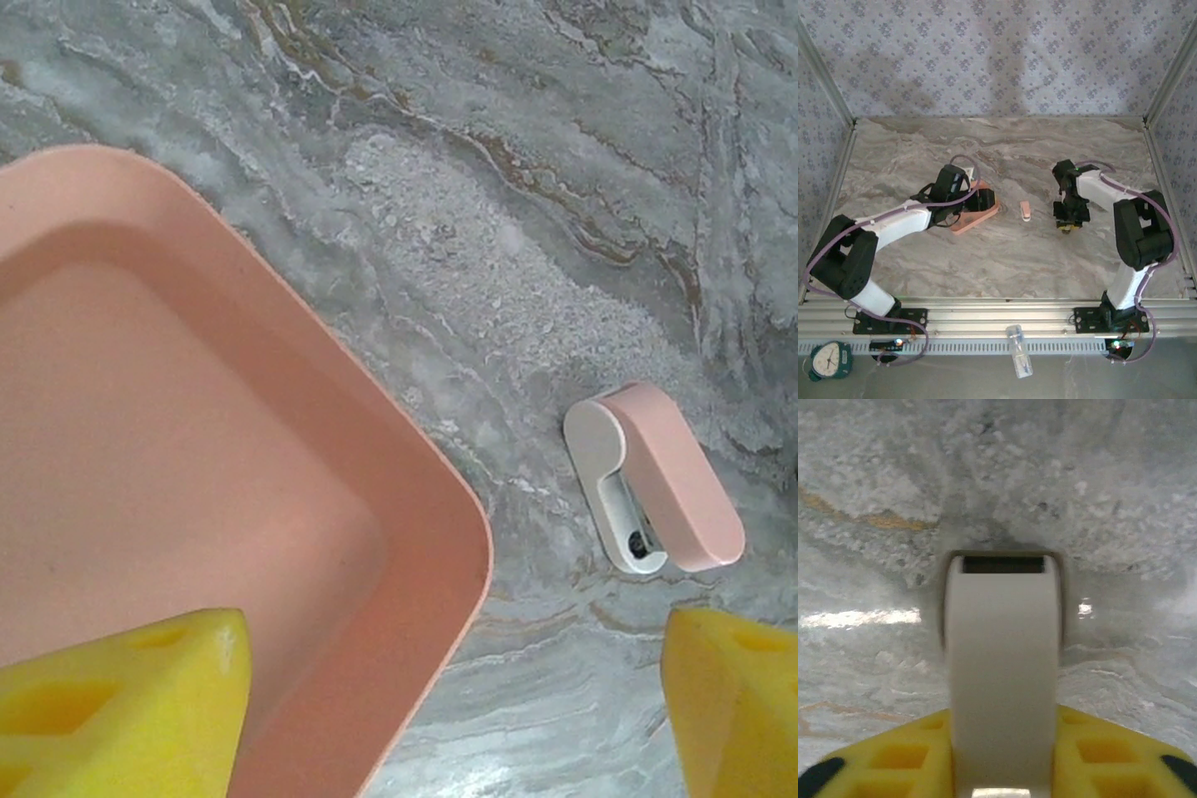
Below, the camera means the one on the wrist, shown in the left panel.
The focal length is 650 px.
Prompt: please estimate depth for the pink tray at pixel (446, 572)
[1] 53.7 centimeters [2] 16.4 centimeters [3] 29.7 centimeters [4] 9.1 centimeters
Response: 2

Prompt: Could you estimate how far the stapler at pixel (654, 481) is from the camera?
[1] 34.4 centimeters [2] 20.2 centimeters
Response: 2

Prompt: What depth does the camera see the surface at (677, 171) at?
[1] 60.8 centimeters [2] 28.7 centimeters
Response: 2

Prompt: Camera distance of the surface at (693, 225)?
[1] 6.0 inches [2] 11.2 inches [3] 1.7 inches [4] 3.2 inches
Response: 2

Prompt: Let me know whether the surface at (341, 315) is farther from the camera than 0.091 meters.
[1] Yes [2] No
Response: 1

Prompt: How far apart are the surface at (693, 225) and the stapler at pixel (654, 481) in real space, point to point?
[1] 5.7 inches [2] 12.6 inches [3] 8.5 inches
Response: 1

